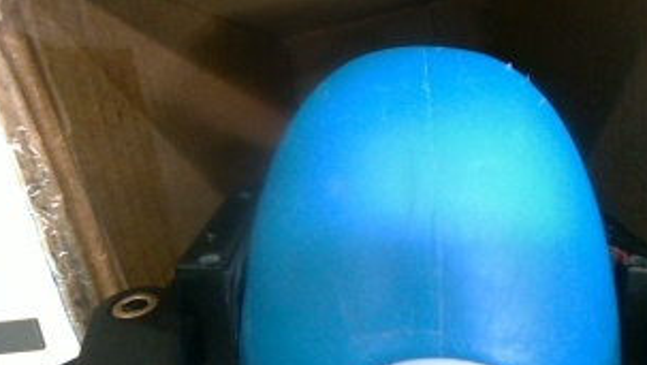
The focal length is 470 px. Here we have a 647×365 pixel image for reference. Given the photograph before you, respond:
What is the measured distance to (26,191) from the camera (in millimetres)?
67

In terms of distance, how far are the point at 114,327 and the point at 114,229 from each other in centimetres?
2.1

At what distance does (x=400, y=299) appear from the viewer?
63 mm

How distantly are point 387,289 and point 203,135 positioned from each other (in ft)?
0.233

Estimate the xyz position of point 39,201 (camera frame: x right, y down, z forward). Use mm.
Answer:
(-40, 3, 68)

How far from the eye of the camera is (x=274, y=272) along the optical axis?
0.240 feet

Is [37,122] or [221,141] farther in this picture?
[221,141]

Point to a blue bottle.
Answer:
[428,240]

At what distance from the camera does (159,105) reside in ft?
0.321

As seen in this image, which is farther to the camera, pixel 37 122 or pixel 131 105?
pixel 131 105

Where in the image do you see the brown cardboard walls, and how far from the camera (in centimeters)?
[129, 131], 8.7 centimeters

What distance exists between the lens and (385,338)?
6.2 cm

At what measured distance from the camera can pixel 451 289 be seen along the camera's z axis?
0.063 metres

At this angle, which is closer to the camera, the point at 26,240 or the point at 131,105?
the point at 131,105

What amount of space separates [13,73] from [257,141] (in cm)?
9.4

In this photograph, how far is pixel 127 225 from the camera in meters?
0.084

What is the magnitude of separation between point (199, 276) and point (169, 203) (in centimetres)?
1.6

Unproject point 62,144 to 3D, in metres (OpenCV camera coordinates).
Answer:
(-0.038, -0.006, 0.070)

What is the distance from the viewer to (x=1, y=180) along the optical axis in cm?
27.8
